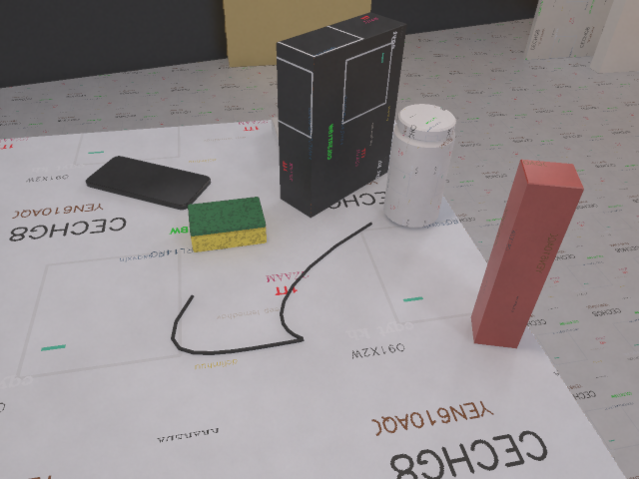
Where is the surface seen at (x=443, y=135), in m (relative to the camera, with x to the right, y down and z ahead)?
(0.137, -0.115, 0.586)

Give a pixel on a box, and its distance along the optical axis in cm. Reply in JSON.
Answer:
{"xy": [336, 109], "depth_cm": 61.1}

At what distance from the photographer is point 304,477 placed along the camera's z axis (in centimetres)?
42.4

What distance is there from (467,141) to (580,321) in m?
1.098

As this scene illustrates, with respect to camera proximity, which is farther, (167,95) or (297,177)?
(167,95)

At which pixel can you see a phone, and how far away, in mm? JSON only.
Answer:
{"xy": [149, 182], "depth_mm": 717}

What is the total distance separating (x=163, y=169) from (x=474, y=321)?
46.3 centimetres

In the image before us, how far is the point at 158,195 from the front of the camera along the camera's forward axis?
0.695m

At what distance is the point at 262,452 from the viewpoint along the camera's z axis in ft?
1.440

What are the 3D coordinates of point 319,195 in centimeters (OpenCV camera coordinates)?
(-0.1, -5.6, 66.7)

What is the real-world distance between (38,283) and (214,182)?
0.845ft

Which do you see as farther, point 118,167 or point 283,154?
point 118,167

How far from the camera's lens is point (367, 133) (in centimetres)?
68.0

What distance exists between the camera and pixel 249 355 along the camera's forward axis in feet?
1.684

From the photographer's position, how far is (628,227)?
6.580ft

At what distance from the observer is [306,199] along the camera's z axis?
66.6cm

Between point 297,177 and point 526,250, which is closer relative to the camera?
point 526,250

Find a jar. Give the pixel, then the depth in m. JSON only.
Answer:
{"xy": [418, 165], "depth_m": 0.604}

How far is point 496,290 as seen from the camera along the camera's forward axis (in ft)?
1.580

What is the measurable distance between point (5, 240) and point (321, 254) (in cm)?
37.5
